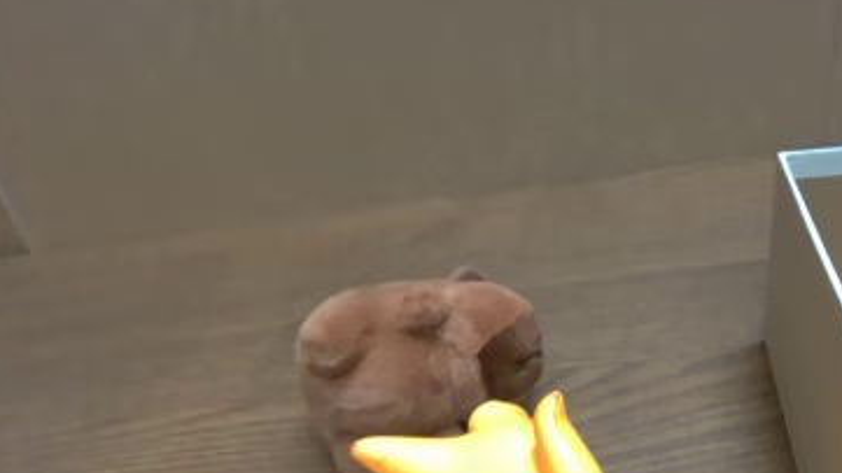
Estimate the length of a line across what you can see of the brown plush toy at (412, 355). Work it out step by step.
Real size ≈ 10.6 cm
Edges: (309, 412), (520, 298)
Size in the image = √((520 − 309)² + (412 − 298)²) = 240 px
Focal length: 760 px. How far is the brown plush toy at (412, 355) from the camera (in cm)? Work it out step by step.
Distance from the camera = focal length × real size / size in the image = 760 × 10.6 / 240 = 33.6 cm
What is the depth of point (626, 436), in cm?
34.8
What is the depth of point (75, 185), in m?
0.623
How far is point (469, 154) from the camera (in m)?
0.597
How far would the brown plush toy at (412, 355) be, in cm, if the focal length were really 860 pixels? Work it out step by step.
Distance from the camera = focal length × real size / size in the image = 860 × 10.6 / 240 = 38.0 cm
